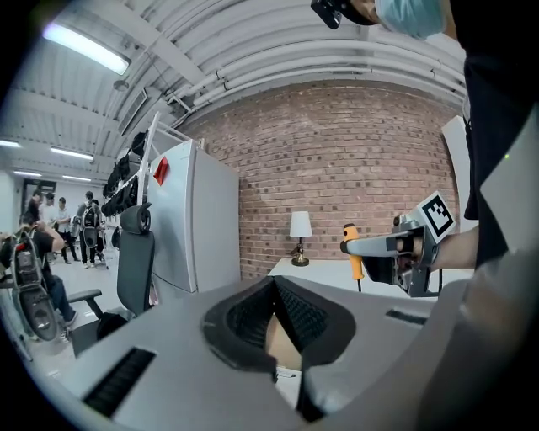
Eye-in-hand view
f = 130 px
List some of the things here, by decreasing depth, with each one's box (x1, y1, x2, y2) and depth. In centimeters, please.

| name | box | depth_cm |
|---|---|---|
| table lamp | [290, 211, 312, 267] | 85.6 |
| white refrigerator | [147, 141, 240, 303] | 64.4 |
| red cloth | [153, 157, 169, 186] | 62.4 |

